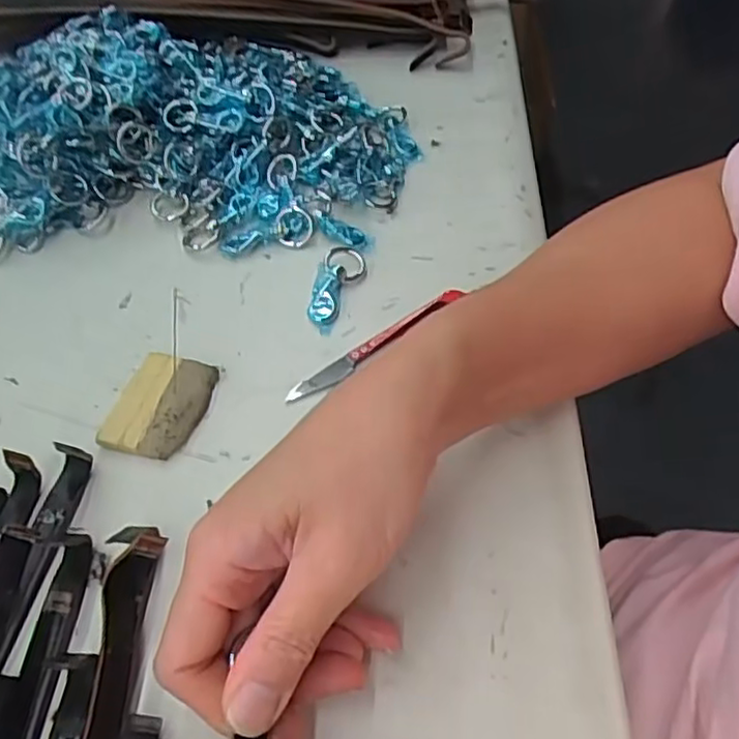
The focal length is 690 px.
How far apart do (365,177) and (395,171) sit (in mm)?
22

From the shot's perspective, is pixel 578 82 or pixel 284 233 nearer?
pixel 284 233

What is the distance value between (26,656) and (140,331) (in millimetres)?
165

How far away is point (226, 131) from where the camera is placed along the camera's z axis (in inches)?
16.75

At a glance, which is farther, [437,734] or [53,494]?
[53,494]

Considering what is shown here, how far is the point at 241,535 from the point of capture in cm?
21.9

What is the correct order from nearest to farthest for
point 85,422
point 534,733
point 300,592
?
point 300,592, point 534,733, point 85,422

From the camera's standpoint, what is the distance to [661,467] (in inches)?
17.48

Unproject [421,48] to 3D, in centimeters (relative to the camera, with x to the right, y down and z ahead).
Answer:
(3.8, -23.4, 50.4)

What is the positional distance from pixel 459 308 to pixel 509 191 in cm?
17.4

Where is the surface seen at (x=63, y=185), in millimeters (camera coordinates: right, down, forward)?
(-178, -107, 402)

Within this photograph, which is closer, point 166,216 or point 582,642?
point 582,642

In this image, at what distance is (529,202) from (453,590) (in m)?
0.237

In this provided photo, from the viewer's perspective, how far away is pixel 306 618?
213mm

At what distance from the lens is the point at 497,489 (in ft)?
0.969

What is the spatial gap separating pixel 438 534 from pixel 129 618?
12.3 centimetres

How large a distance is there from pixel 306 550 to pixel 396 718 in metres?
0.078

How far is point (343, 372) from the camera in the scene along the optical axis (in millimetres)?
337

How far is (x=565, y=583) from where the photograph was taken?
0.895 ft

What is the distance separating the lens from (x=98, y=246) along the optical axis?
403 mm

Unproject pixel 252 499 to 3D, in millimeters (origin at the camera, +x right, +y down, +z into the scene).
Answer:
(-38, 42, 223)

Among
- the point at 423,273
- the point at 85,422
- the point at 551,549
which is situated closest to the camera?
the point at 551,549

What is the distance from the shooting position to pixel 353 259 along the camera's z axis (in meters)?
0.380
